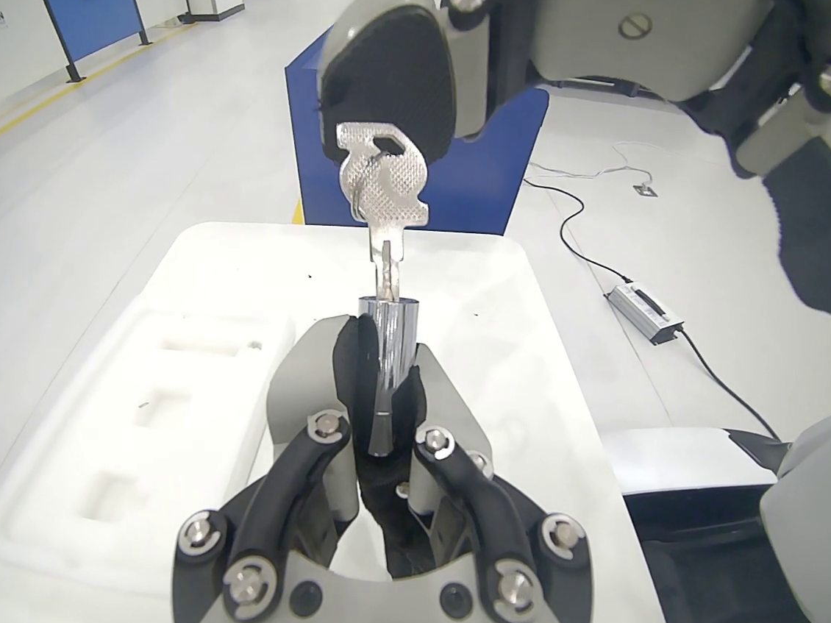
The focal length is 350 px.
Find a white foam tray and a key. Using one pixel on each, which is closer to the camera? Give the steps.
White foam tray: at (160, 422), depth ≈ 34.5 cm
Key: at (383, 184), depth ≈ 10.3 cm
Compare the depths: 10.3 < 34.5
Closer: key
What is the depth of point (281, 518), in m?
0.07
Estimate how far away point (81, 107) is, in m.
2.60
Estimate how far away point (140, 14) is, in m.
3.73
